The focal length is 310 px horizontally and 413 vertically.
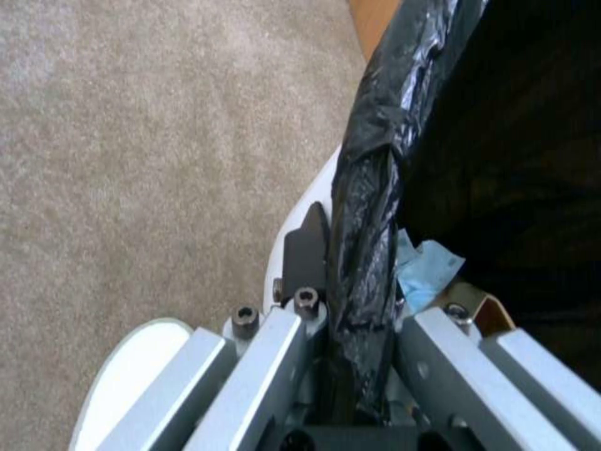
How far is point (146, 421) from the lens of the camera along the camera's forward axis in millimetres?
64

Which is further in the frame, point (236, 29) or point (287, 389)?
point (236, 29)

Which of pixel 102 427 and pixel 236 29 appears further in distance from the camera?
pixel 236 29

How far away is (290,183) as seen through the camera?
0.507 metres

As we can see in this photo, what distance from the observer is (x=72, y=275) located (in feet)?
1.049

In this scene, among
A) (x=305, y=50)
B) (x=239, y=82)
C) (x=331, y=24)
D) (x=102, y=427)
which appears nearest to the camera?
(x=102, y=427)

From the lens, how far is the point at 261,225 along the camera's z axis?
454 mm

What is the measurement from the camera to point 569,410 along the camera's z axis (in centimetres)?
6.2

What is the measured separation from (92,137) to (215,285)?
206 mm

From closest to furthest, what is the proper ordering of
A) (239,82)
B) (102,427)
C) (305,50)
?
(102,427), (239,82), (305,50)

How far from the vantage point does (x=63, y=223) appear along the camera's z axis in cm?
33.1

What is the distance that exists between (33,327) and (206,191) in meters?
0.216

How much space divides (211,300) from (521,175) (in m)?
0.328

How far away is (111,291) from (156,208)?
0.304 ft

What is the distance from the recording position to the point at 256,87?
0.544 m

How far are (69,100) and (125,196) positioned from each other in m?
0.117

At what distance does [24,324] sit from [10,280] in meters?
0.036

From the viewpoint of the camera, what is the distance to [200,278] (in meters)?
0.384

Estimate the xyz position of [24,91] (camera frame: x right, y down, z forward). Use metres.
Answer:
(-0.326, -0.118, 0.356)

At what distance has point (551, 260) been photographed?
194mm

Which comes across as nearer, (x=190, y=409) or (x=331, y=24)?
(x=190, y=409)

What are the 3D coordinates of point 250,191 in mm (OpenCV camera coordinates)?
(-76, -39, 463)

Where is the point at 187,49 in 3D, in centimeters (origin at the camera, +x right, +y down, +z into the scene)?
(-18.5, -21.6, 49.7)
